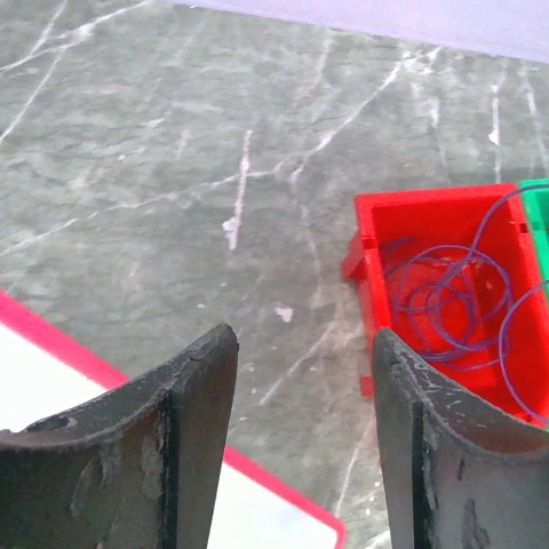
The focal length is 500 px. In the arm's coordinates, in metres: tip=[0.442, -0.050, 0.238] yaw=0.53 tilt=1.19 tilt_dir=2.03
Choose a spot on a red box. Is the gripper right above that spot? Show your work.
Red box: pixel (414, 220)
Spot straight below the gripper: (265, 391)
Error right in the image ≈ 0.101 m
Error up in the image ≈ 0.121 m
Image right, in the arm's axes = (cos(yaw), sin(yaw)) = (cos(0.53), sin(0.53)) = (0.863, 0.506)
Image up, in the arm's axes = (-sin(yaw), cos(yaw)) = (-0.506, 0.863)
Move = error right * image right + error up * image up = 0.101 * (0.863, 0.506) + 0.121 * (-0.506, 0.863) = (0.026, 0.156) m
Target = tip + move = (0.442, -0.050) + (0.026, 0.156) = (0.468, 0.106) m
Distance to move = sqrt(0.026^2 + 0.156^2) = 0.158 m
Lined up (within 0.02 m)? 0.158 >= 0.02, so no
